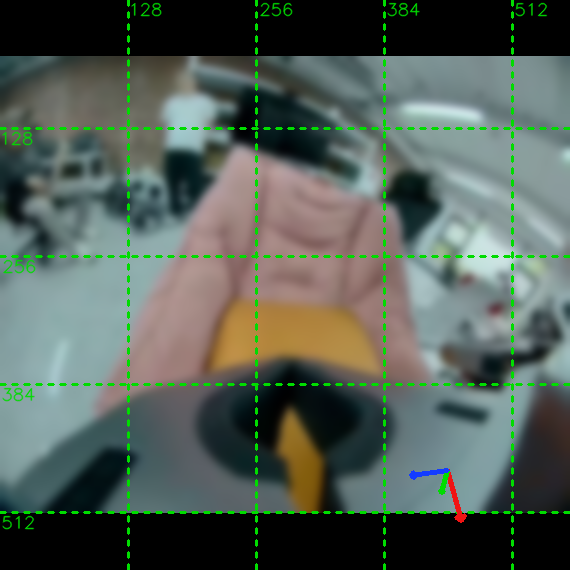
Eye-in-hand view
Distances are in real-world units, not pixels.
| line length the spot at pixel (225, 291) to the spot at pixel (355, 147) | 382.9 cm |
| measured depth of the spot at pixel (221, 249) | 37.1 cm |
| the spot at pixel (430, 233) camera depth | 420.8 cm |
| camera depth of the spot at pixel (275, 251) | 49.6 cm |
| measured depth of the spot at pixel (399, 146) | 264.3 cm |
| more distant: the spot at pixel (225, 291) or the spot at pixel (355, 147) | the spot at pixel (355, 147) |
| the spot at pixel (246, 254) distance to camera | 46.1 cm |
